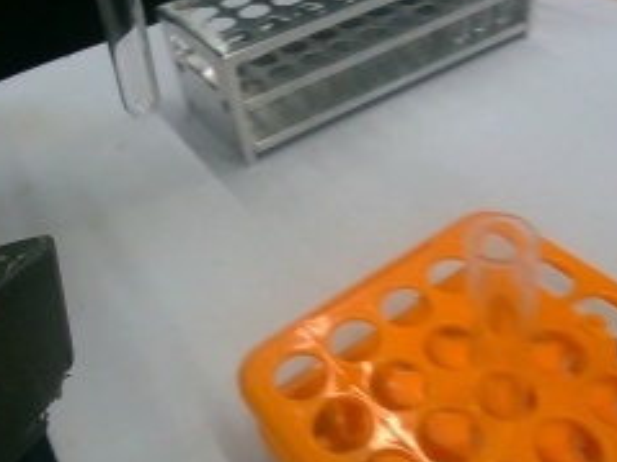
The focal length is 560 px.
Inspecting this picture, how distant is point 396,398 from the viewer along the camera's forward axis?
0.564ft

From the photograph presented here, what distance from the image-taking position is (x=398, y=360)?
179 millimetres

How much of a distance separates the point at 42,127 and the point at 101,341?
0.233 m

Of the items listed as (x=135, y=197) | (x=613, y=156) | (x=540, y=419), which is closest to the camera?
(x=540, y=419)

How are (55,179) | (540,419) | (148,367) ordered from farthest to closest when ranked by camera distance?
(55,179)
(148,367)
(540,419)

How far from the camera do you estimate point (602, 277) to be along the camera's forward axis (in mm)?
191

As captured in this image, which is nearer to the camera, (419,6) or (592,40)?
(419,6)

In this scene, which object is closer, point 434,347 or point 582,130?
point 434,347

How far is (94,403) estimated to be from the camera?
9.42 inches

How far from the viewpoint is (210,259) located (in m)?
0.296

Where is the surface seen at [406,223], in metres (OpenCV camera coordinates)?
(0.051, -0.004, 0.296)

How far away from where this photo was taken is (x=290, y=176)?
1.110ft

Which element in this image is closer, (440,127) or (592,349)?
(592,349)

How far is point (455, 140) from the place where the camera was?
34.4cm

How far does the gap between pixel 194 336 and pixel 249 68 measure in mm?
160

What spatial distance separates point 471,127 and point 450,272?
17.0cm

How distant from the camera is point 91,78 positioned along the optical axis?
476 millimetres

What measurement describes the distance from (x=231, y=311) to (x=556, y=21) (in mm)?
349

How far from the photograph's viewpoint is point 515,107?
362mm

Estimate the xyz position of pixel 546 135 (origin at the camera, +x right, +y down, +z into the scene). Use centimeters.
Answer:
(14.1, -5.6, 33.6)

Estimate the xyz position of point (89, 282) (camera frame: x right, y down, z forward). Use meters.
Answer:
(-0.117, 0.028, 0.296)

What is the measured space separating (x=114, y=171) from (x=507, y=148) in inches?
9.69

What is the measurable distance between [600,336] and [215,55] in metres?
0.236
